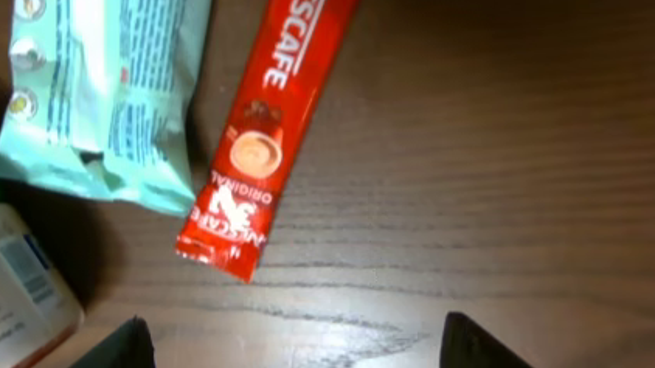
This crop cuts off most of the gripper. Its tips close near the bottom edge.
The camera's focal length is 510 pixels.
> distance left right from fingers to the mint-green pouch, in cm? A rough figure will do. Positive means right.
-6
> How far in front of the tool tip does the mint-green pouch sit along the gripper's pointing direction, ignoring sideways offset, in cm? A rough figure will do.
11
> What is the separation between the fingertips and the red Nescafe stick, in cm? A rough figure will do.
11
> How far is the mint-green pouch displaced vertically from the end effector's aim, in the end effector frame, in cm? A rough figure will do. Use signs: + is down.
-4
